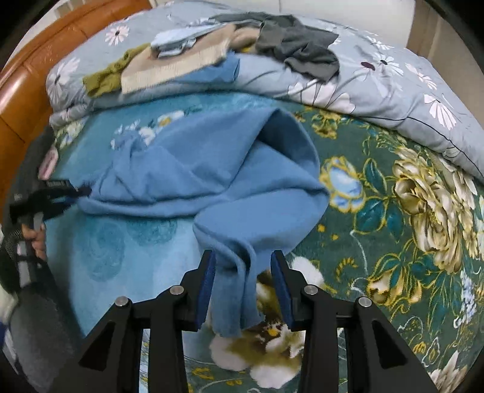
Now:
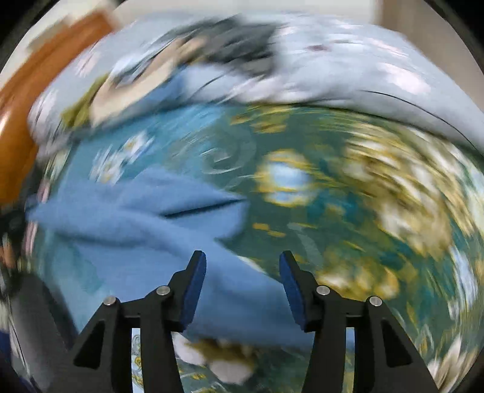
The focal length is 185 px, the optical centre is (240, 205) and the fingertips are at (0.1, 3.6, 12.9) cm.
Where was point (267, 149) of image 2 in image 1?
[323, 153]
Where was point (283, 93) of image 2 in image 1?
[338, 102]
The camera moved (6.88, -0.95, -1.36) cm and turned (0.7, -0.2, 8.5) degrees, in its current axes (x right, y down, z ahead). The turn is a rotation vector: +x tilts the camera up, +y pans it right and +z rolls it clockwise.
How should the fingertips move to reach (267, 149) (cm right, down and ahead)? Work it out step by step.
In image 1: (323, 153)
Lens distortion: too large to triangulate
Depth ≈ 24.3 cm
Right of the camera ≈ 3.6 cm
Down from the camera ≈ -7.7 cm
From the fingertips = (right, down, depth) - fingertips = (3.6, -7.7, 24.3) - (0.1, 3.6, 12.9) = (3.5, -11.3, 11.4) cm
Is that point where the fingertips would close? no
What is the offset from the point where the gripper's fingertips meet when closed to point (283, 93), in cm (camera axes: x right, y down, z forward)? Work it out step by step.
In image 1: (338, 102)
Lens distortion: too large to triangulate
Depth ≈ 26.0 cm
Right of the camera ≈ 7.1 cm
Down from the camera ≈ -18.7 cm
From the fingertips = (right, down, depth) - fingertips = (7.1, -18.7, 26.0) - (0.1, 3.6, 12.9) = (7.0, -22.3, 13.1) cm
Is that point where the fingertips would close? no
